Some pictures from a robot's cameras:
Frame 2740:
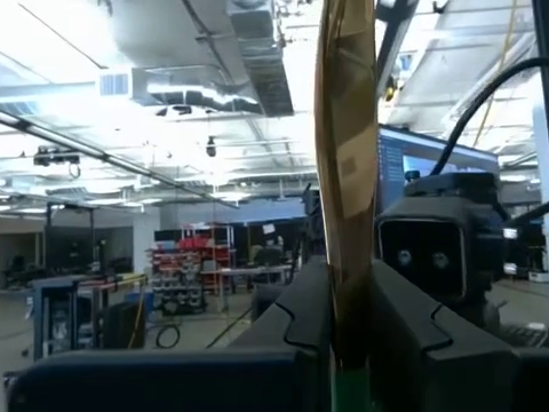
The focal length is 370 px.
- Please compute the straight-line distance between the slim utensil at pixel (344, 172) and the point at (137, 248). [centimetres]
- Approx. 586 centimetres.
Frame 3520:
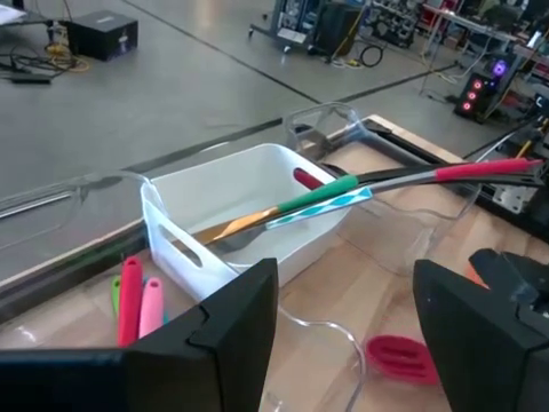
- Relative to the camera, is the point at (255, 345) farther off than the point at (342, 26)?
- No.
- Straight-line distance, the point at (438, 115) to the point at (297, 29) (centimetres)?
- Approx. 186 centimetres.
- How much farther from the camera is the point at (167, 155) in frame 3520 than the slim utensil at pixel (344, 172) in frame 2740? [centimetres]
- 206 centimetres.
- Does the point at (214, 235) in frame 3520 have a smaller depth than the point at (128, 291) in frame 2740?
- Yes.
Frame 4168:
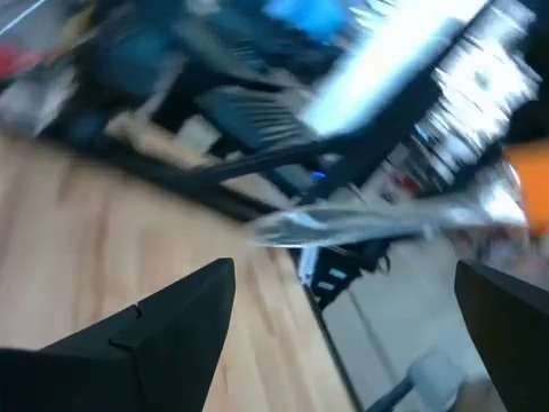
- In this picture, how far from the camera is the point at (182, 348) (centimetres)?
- Approx. 8 centimetres.
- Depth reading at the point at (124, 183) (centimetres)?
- Approx. 51 centimetres.
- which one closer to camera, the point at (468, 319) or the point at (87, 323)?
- The point at (468, 319).
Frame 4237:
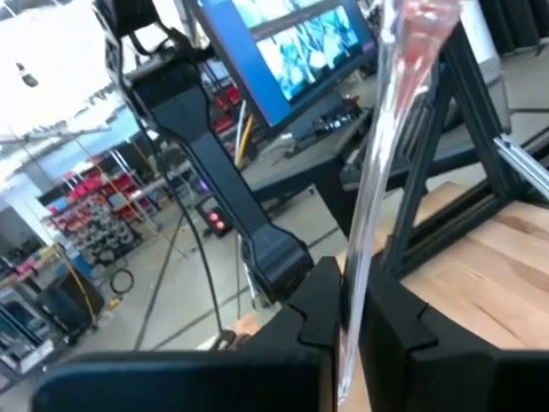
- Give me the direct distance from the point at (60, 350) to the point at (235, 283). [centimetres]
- Approx. 210 centimetres.
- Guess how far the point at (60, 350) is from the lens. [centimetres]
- Approx. 382 centimetres.
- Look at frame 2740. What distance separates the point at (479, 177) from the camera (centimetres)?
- Approx. 23 centimetres.
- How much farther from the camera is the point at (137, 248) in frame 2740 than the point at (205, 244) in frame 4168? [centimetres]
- 504 centimetres.
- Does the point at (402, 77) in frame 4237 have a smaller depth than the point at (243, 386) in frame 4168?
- Yes.
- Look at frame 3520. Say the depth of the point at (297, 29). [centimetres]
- Approx. 423 centimetres.
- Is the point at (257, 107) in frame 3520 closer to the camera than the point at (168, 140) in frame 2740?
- Yes.
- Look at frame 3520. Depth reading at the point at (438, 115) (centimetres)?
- Approx. 382 centimetres.
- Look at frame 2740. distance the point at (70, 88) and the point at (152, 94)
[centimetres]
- Approx. 94 centimetres.
